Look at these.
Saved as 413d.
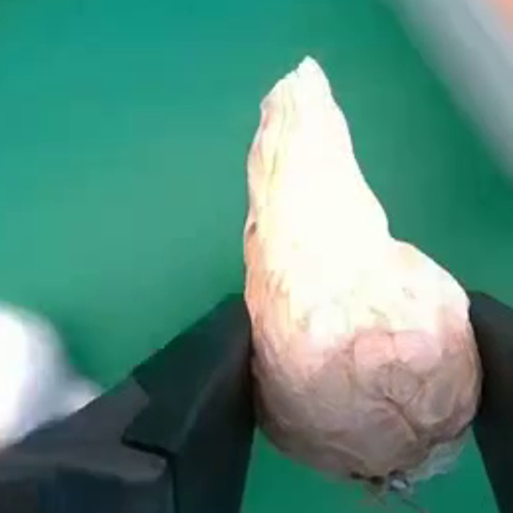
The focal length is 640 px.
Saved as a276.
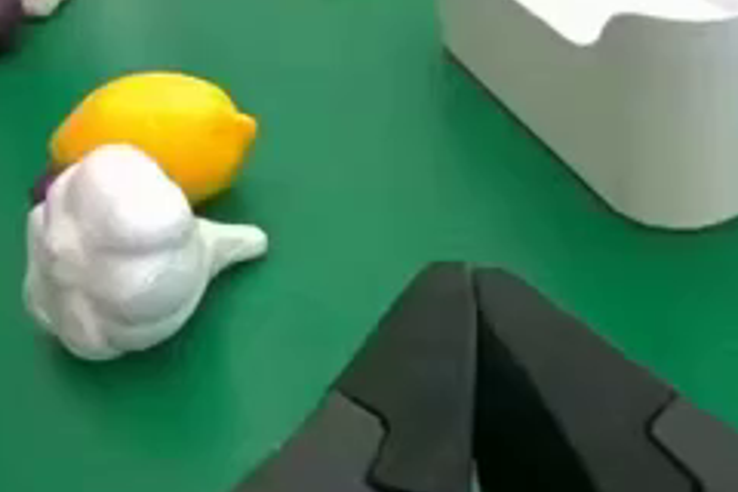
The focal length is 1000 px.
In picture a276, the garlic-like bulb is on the left.
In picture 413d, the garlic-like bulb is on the right.
